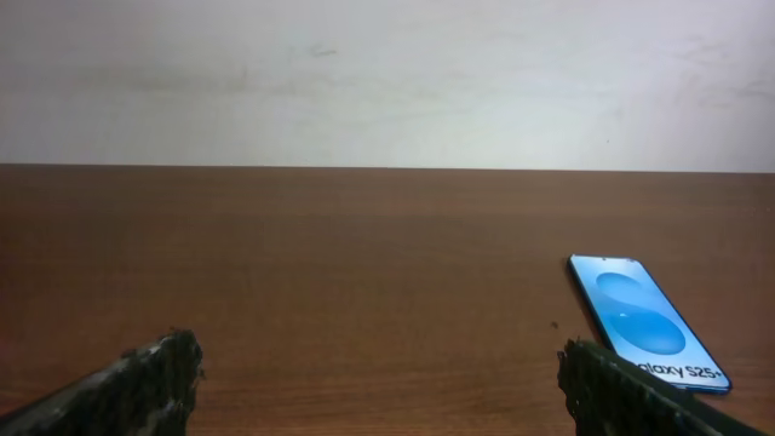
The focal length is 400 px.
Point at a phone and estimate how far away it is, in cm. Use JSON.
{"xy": [647, 333], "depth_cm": 32.8}
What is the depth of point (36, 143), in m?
0.58
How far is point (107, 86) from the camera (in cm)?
54.9
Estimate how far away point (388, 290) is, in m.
0.38
